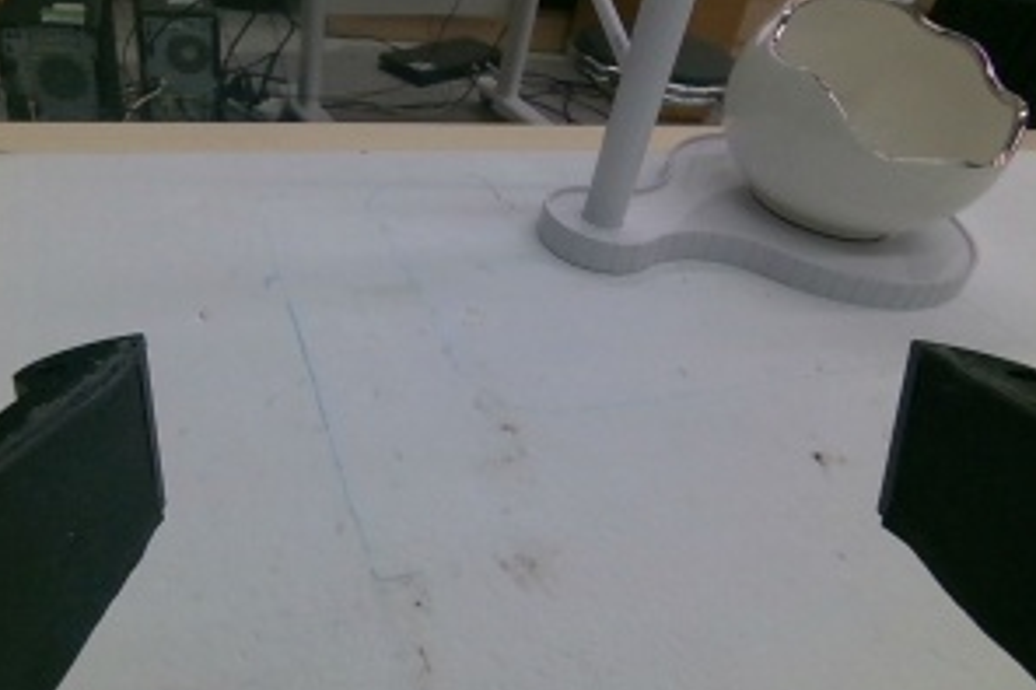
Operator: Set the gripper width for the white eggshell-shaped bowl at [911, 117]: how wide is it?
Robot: 0.126 meters
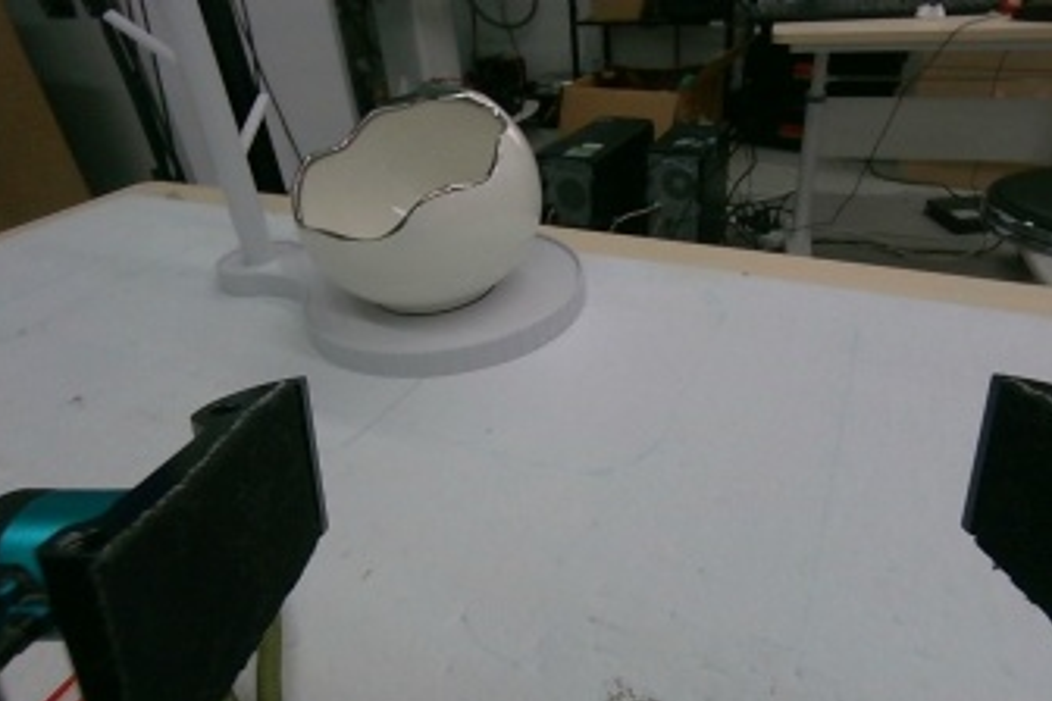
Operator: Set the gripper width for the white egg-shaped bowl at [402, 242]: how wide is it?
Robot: 0.122 meters
